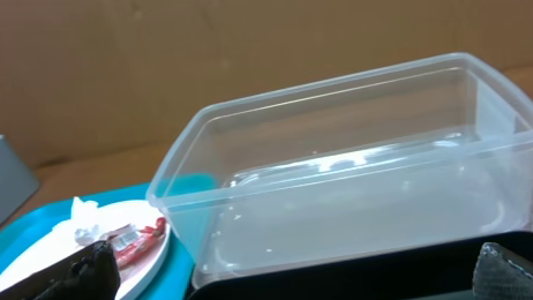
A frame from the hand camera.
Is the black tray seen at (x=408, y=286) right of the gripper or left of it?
Should be right.
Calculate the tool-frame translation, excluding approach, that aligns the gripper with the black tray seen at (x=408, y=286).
You'd move 84 mm to the right and 151 mm down.
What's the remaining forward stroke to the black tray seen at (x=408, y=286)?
130 mm from the fingertips.
